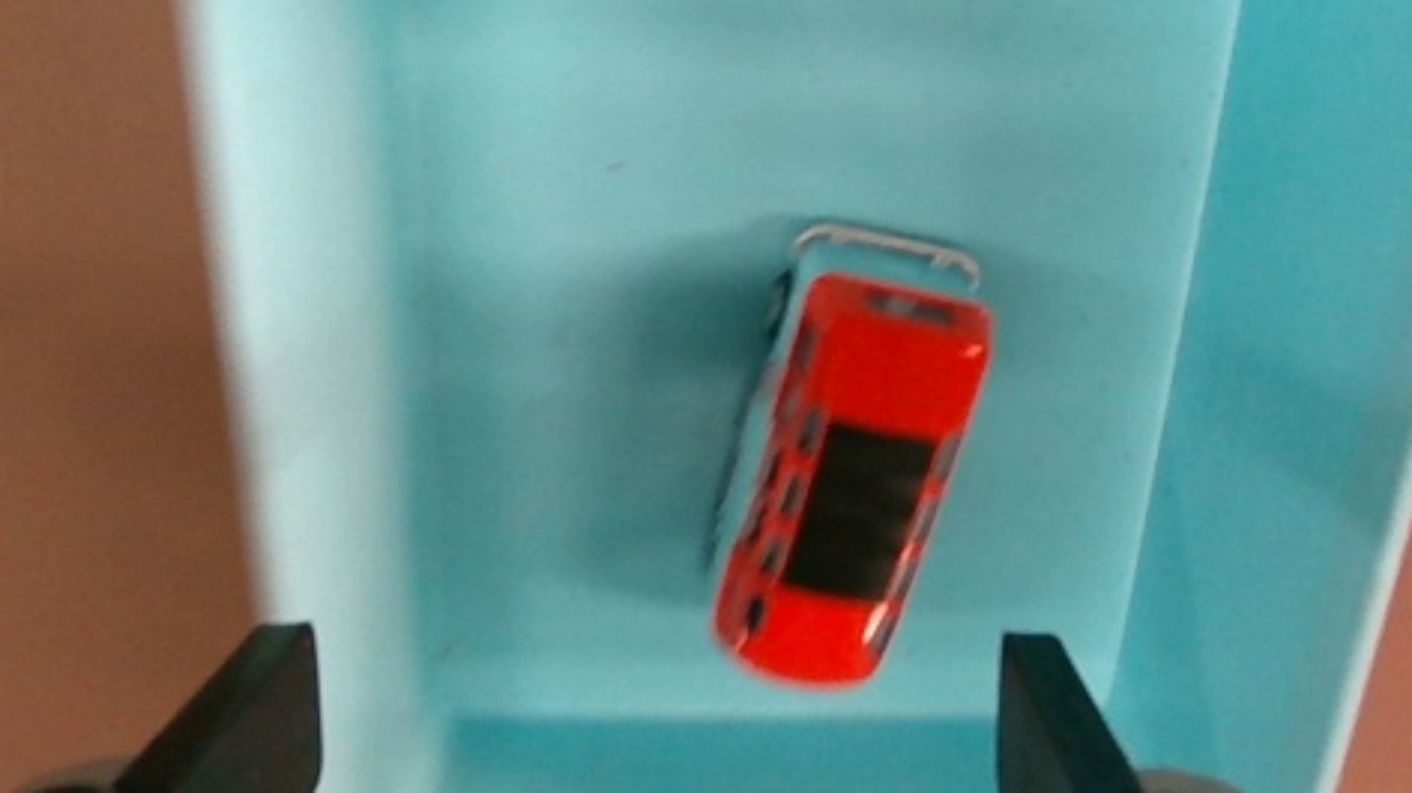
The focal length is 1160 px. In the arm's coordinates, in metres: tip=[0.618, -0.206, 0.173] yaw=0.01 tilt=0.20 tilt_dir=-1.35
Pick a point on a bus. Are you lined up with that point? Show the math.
Bus: at (857, 474)
Where the gripper would land: (673, 267)
Offset right in the image ~ 0.045 m
Offset up in the image ~ -0.036 m
Image right, in the arm's axes = (cos(yaw), sin(yaw)) = (cos(0.01), sin(0.01)) = (1.000, 0.010)
Image up, in the arm's axes = (-sin(yaw), cos(yaw)) = (-0.010, 1.000)
Move = offset right * image right + offset up * image up = 0.045 * (1.000, 0.010) + (-0.036) * (-0.010, 1.000) = (0.045, -0.036) m
Goal = tip + move = (0.618, -0.206) + (0.045, -0.036) = (0.663, -0.242) m
Length of the move = sqrt(0.045**2 + (-0.036)**2) = 0.058 m
Lined up (within 0.02 m)? 0.058 >= 0.02, so no
